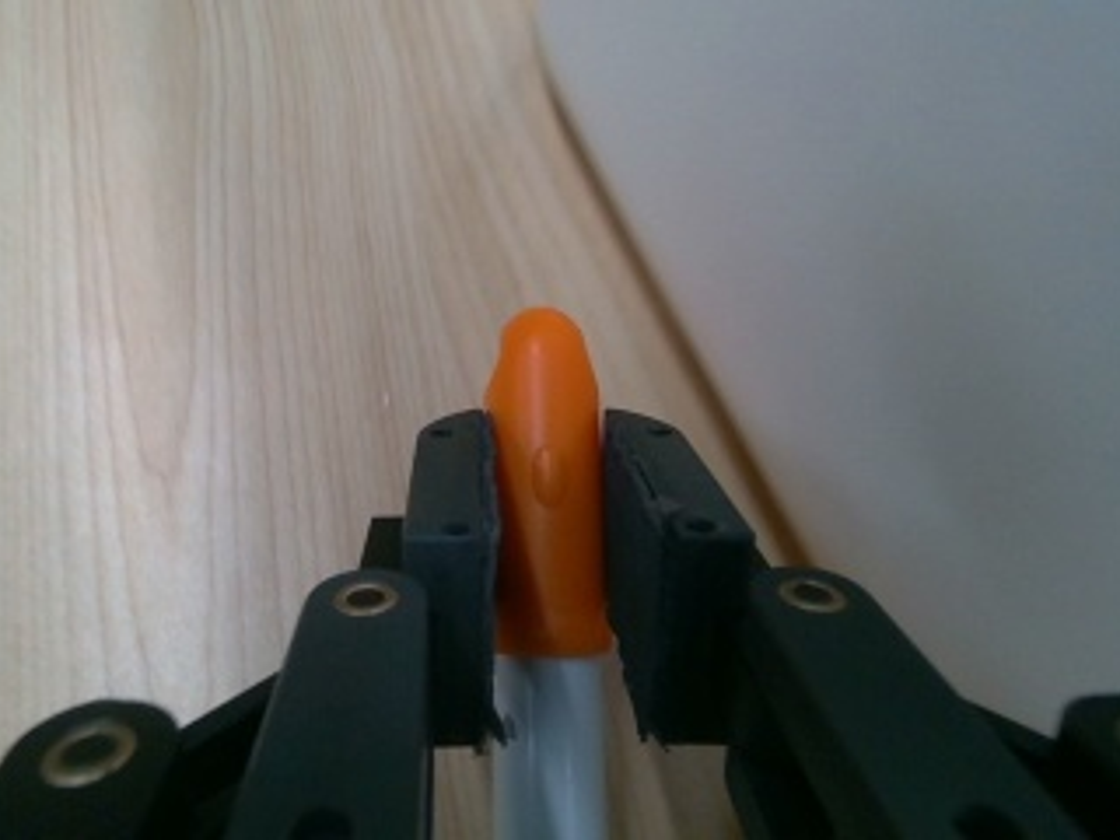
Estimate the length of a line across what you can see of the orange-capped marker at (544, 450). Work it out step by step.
Real size ≈ 4.7 cm
Opposite edges: (540, 309), (552, 655)
Size in the image = √((552 - 540)² + (655 - 309)²) = 346 px
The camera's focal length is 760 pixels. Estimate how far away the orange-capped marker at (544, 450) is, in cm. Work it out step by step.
Distance from the camera = focal length × real size / size in the image = 760 × 4.7 / 346 = 10.3 cm
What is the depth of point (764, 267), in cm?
11.2
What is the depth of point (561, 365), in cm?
10.3
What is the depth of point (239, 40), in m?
0.16
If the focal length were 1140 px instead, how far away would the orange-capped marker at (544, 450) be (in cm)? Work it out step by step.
Distance from the camera = focal length × real size / size in the image = 1140 × 4.7 / 346 = 15.5 cm
